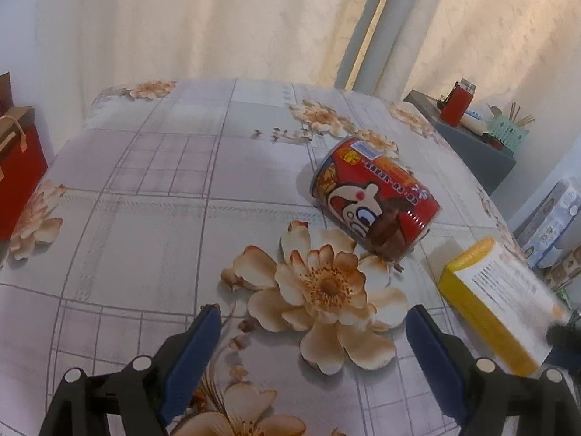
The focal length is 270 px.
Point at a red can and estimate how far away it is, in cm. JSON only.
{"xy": [369, 193], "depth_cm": 18.1}
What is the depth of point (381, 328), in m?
0.175
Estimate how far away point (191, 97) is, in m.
0.305
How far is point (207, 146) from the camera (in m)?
0.244
